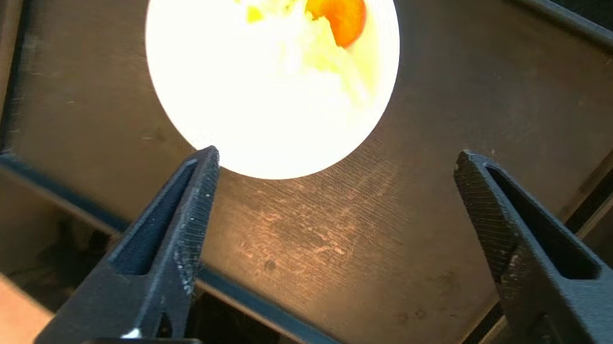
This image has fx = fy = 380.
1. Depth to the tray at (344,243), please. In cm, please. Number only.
24.6
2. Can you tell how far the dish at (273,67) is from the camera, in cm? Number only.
21.3
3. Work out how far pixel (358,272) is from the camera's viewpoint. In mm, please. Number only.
249
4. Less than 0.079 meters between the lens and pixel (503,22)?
No
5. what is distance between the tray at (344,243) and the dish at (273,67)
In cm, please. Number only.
11.8
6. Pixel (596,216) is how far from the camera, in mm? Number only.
206
